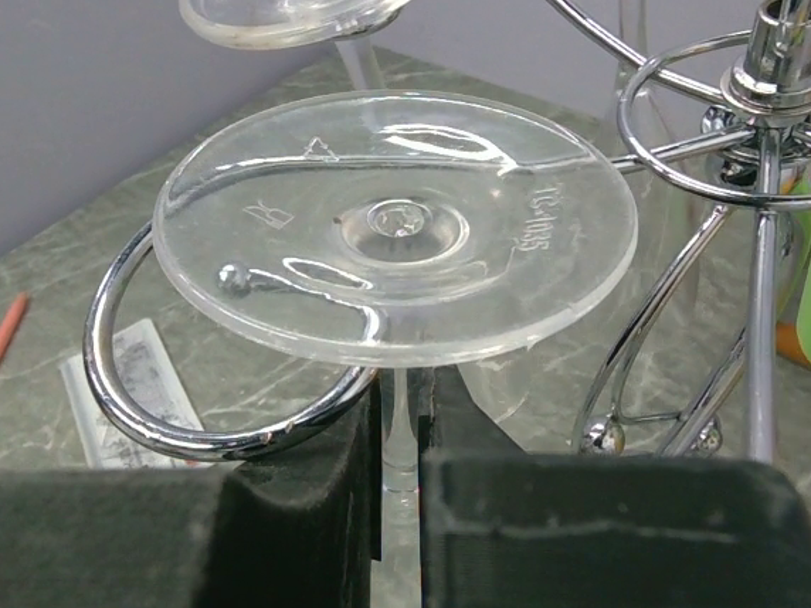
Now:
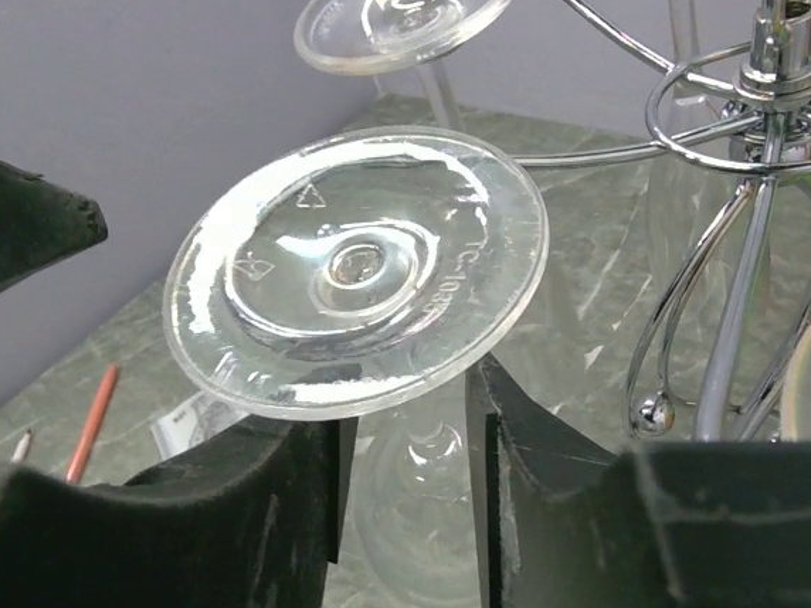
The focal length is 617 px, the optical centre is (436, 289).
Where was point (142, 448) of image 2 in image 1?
[48, 387]
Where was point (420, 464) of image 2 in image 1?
hidden
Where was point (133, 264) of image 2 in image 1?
[56, 186]
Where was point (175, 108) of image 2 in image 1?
[117, 21]
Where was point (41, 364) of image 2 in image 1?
out of view
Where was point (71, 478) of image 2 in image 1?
out of view
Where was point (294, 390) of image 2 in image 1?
moved
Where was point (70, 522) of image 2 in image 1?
on the gripper
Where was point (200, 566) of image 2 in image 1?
on the gripper
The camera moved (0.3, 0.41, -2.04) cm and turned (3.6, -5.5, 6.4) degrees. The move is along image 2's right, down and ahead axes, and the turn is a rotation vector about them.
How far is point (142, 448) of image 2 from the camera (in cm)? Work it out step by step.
In image 1: (48, 387)
Lens distortion: small
Corrected for the turn = (48, 387) rotated by (-3.6, 5.5, -6.4) degrees = (136, 459)
Disparity in y = 459 - 448 = 11 px
Pixels from centre = 459 - 289 = 170 px
Depth = (focal length * move down - pixels from centre * move ahead) / disparity = (617 * 0.41 - 170 * (-2.04)) / 11 = (252.97 - (-346.8)) / 11 = 599.77 / 11 = 54.5 cm
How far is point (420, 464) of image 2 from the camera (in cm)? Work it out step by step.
In image 1: hidden, so can't triangulate
Depth ≈ 46.5 cm
